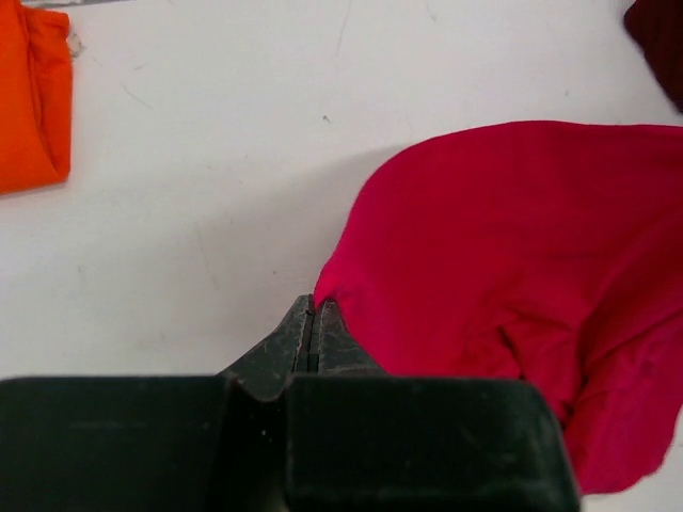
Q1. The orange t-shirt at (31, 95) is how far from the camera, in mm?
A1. About 371 millimeters.

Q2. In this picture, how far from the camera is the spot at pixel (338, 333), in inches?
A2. Depth: 4.2 inches.

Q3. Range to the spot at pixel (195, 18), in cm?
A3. I'd say 43.6 centimeters.

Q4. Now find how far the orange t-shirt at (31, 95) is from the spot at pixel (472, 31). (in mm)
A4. It comes to 444 millimeters.

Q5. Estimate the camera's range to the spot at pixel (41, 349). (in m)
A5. Around 0.359 meters.

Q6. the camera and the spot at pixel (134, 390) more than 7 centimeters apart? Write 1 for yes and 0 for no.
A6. 0

